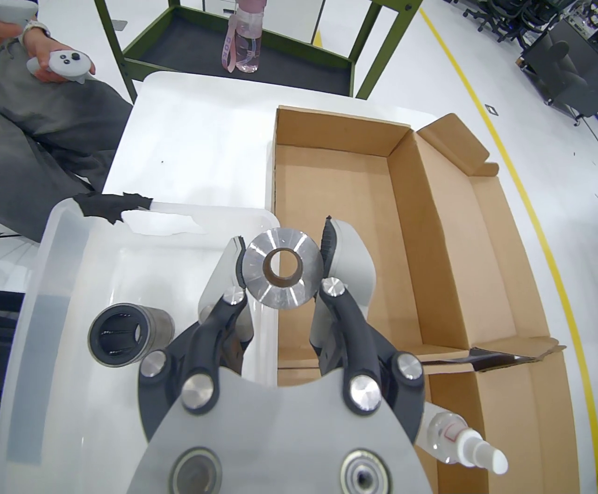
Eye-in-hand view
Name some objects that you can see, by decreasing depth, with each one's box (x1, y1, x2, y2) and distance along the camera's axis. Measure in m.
green metal cart: [94, 0, 421, 102], 0.687 m
pink water bottle: [235, 0, 266, 73], 0.552 m
open cardboard box: [272, 107, 579, 494], 0.249 m
clear spray bottle: [416, 402, 508, 474], 0.163 m

